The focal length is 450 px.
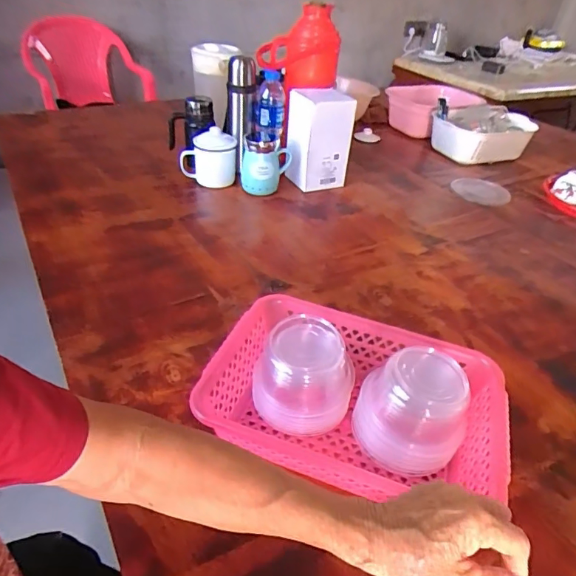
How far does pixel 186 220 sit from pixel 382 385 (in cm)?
56.5

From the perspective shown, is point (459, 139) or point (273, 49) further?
point (459, 139)

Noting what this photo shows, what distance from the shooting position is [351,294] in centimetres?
74.9

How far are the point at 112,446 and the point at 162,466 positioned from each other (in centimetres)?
4.1

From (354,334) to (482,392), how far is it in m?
0.162

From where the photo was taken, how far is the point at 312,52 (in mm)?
1051

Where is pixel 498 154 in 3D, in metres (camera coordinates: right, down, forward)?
(0.617, -0.391, 1.327)

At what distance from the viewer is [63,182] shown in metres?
1.013

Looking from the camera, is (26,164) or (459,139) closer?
(26,164)

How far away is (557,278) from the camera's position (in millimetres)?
837

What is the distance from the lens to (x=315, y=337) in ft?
1.717

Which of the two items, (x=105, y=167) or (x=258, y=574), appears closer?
(x=258, y=574)

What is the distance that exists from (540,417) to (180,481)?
1.499 feet

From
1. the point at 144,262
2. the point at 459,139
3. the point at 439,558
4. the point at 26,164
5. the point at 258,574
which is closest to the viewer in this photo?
the point at 439,558

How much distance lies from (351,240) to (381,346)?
0.349 meters

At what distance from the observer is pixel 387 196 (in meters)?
1.056

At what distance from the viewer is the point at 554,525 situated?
1.487 ft

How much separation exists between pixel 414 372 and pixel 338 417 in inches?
4.23

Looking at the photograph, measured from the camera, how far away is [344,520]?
0.315m

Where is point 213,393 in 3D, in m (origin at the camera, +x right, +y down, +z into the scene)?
(-0.080, 0.113, 0.484)

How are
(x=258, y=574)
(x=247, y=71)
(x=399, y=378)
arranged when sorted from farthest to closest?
(x=247, y=71), (x=399, y=378), (x=258, y=574)

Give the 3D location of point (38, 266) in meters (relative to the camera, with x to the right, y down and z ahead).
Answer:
(-0.416, -0.036, 0.752)

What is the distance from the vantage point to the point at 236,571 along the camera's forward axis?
0.397m
